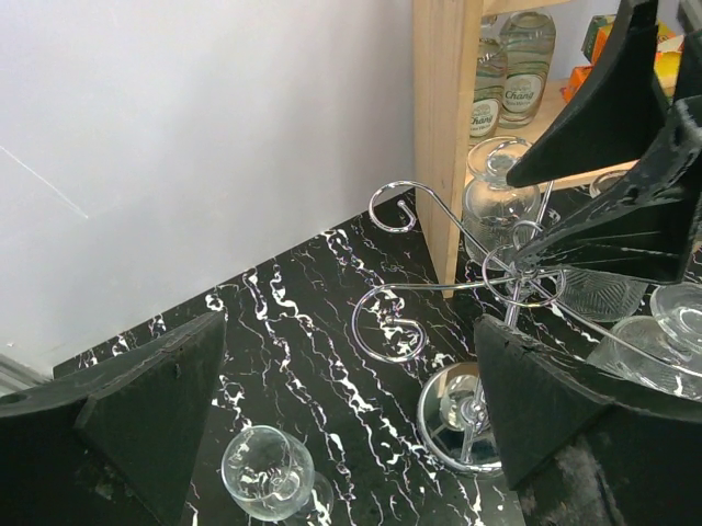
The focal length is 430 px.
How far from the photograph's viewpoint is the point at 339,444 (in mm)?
560

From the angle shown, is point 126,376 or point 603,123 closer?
point 126,376

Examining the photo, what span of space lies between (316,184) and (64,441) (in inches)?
25.83

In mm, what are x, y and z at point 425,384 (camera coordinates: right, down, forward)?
(101, 163, 593)

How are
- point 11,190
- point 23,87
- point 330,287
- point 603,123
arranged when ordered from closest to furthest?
point 603,123 < point 23,87 < point 11,190 < point 330,287

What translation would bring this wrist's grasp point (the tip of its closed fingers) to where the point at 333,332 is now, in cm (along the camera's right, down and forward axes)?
(-2.7, 8.2, 51.1)

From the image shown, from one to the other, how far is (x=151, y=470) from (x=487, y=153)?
340mm

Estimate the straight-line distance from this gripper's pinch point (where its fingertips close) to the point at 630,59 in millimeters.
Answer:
193

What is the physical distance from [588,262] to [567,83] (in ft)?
1.619

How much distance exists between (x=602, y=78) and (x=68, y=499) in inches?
10.58

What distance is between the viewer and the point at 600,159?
0.837 ft

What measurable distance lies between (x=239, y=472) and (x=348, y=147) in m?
0.490

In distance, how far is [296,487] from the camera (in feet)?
1.310

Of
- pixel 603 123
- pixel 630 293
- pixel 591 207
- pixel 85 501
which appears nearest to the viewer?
pixel 85 501

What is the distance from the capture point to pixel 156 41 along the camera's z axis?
449 millimetres

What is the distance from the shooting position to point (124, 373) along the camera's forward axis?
87mm

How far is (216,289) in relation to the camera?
74.0cm

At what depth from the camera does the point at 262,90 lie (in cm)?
54.4

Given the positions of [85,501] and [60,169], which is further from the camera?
[60,169]

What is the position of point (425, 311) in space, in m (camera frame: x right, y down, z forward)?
(0.112, 0.069, 0.662)

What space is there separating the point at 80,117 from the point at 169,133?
3.69 inches

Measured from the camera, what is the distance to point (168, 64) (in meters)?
0.469

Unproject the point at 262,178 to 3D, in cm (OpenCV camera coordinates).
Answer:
(-13.4, -13.3, 63.9)

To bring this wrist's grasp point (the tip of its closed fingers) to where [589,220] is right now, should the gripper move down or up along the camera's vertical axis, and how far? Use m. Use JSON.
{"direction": "up", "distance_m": 0.041}

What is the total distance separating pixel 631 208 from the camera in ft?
0.608

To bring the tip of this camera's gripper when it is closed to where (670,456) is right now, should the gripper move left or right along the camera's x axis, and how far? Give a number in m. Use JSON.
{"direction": "right", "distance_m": 0.046}
